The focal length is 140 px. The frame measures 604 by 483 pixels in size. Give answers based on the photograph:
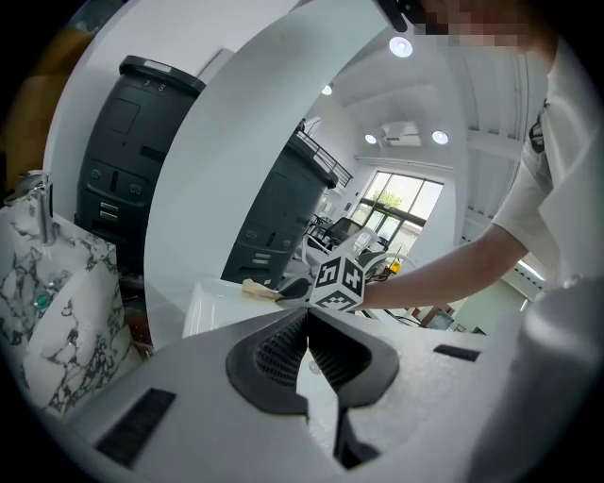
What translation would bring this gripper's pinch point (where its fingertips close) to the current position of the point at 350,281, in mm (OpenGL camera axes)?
(66, -14, -106)

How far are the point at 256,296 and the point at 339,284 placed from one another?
20.3 cm

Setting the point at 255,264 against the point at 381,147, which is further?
the point at 381,147

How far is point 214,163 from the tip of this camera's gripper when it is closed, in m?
0.31

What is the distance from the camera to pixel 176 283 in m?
0.31

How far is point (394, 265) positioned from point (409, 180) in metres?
3.66

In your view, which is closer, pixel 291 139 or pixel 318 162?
pixel 291 139

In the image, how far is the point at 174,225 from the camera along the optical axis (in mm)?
254

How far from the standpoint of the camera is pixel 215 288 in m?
0.33

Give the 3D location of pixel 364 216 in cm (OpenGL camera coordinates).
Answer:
(279.1, 107.5, -624.6)

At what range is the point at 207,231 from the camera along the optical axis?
295 millimetres

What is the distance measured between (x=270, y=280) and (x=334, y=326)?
900 mm

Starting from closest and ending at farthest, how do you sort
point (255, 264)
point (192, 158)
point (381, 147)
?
point (192, 158) < point (255, 264) < point (381, 147)

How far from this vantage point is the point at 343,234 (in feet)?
6.81

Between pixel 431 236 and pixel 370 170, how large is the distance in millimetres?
4159

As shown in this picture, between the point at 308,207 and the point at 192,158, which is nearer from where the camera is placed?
the point at 192,158

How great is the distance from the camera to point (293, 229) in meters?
0.80

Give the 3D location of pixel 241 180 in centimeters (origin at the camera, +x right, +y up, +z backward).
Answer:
(-13.6, 12.7, -27.9)

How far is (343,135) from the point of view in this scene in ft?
17.52

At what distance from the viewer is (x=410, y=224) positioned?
4678 millimetres

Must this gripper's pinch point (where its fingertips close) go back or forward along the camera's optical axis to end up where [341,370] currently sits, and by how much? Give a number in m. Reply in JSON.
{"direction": "back", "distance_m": 0.047}

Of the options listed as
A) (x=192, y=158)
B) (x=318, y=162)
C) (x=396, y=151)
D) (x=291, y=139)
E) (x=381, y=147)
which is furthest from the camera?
(x=381, y=147)

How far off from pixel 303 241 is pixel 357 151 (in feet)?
22.68

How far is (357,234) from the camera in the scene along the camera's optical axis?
3.401ft

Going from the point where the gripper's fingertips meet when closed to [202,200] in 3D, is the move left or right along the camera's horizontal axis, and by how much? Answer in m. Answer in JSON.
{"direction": "left", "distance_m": 0.225}

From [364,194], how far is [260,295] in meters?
7.20

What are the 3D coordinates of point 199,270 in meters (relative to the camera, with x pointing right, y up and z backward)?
(-0.278, -0.081, -0.326)
